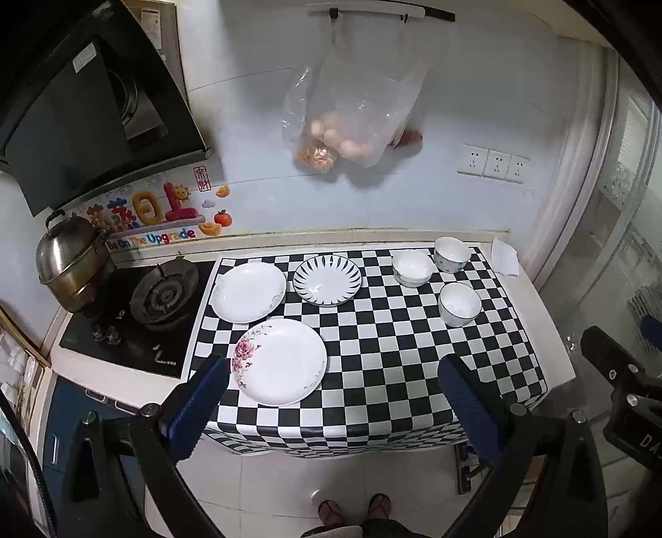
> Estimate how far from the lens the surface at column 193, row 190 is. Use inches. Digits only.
24.8
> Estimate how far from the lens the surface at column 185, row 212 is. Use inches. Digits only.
26.9
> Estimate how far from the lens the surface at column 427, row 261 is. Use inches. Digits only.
25.0
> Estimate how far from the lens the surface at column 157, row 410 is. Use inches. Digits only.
2.6
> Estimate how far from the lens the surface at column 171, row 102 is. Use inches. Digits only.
13.4
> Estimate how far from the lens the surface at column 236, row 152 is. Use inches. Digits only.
22.1
